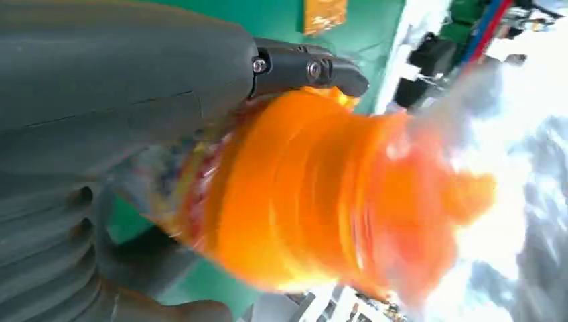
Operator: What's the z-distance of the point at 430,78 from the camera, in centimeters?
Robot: 86.7 cm
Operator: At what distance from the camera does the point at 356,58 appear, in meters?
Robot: 0.603 m
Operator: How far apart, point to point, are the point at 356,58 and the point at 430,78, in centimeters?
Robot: 39.2 cm
